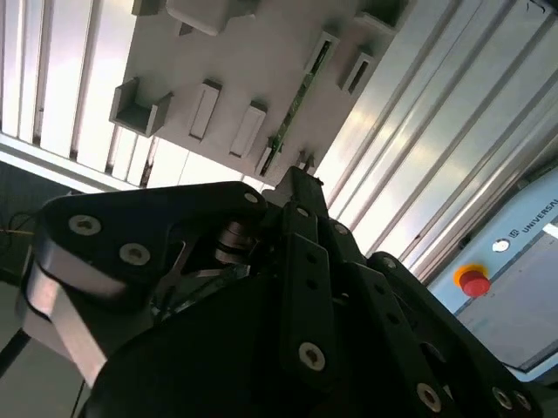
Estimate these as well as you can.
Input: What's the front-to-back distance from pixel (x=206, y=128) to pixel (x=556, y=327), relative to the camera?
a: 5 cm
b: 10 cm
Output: b
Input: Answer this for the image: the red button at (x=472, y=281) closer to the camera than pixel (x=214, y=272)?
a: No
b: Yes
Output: a
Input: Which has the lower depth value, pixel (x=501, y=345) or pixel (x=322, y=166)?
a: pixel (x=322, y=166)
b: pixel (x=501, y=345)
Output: a
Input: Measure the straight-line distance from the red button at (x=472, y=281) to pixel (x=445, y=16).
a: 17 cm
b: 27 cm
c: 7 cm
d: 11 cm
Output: b
